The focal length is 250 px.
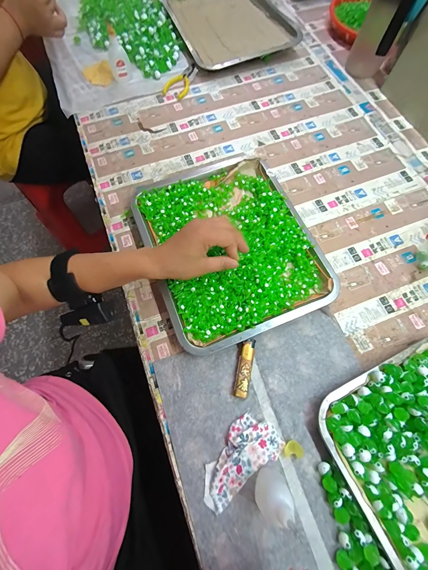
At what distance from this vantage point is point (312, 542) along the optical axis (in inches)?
11.40

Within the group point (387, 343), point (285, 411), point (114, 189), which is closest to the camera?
point (285, 411)

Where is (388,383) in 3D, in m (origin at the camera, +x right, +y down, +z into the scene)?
(0.231, 0.131, 0.328)

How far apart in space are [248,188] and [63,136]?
62.7cm

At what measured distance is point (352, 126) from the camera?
52.3 centimetres

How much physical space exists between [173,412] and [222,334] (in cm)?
12.4

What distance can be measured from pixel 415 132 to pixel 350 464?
635 millimetres

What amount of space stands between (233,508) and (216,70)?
0.815 meters

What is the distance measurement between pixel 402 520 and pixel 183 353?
12.50 inches

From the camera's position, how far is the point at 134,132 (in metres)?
0.519

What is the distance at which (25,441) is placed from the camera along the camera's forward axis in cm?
18.4

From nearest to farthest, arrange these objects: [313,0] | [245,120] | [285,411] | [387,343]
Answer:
[285,411] → [387,343] → [245,120] → [313,0]

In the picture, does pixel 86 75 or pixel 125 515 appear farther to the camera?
pixel 86 75

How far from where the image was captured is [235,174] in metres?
0.465

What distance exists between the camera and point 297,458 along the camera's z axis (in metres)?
0.320

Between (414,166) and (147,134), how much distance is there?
21.18 inches

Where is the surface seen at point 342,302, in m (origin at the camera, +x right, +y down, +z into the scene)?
(0.205, 0.029, 0.395)

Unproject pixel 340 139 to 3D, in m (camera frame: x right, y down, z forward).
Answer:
(0.262, -0.303, 0.513)

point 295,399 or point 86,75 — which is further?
point 86,75

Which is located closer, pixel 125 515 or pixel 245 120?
pixel 125 515

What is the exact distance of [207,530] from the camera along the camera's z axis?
29.0cm

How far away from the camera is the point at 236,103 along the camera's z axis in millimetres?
546

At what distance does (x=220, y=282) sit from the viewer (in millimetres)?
387
